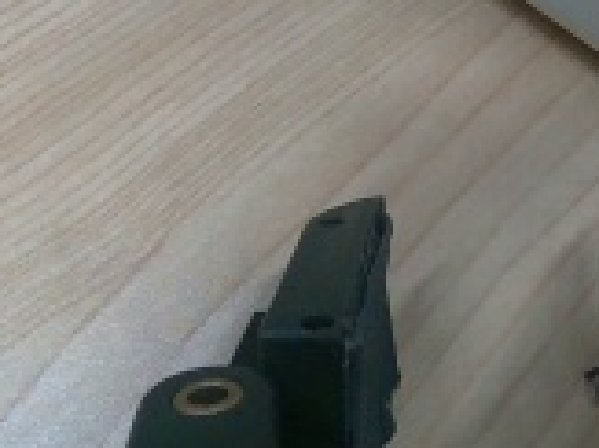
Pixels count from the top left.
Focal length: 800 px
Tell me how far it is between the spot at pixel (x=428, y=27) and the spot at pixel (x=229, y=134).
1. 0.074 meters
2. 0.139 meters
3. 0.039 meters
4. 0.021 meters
3
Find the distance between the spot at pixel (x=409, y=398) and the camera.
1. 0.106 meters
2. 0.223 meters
1
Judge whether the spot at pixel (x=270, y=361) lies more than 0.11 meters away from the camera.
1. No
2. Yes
1
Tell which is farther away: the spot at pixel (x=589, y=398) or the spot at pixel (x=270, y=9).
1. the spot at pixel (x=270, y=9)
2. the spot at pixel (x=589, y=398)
1
